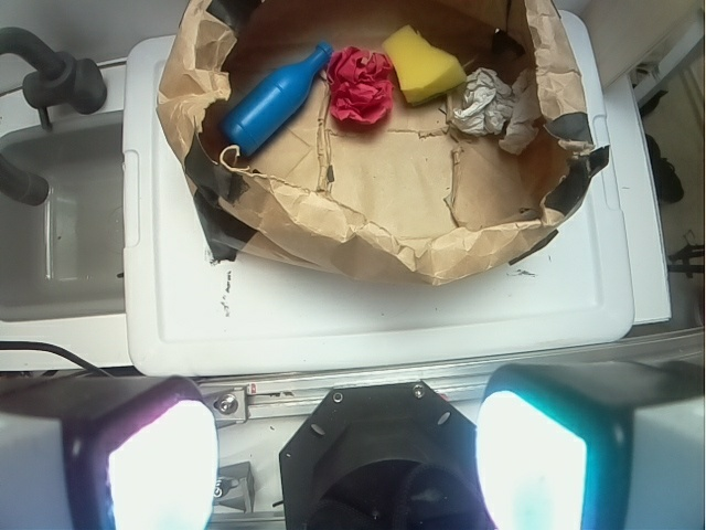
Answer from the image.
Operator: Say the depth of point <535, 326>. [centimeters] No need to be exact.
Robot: 31 cm or so.
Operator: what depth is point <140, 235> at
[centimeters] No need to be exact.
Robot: Maybe 31 cm.
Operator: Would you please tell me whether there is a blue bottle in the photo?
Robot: Yes, there is.
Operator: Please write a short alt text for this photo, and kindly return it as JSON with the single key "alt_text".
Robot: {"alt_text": "View from above of an open paper bag with assorted small items inside, on a white surface beside a sink"}
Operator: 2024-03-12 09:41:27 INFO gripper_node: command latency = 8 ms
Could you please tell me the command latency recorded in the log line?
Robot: 8 ms
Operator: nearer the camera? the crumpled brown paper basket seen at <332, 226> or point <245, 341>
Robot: The crumpled brown paper basket seen at <332, 226> is closest.
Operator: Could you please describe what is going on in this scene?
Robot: An open brown paper bag with a crumpled rim and black patches rests on a white plastic surface, holding a few colourful items and some crumpled paper. A grey sink with a dark tap is to the left. Parts of the gripper, with bright glowing areas, are visible along the bottom edge.
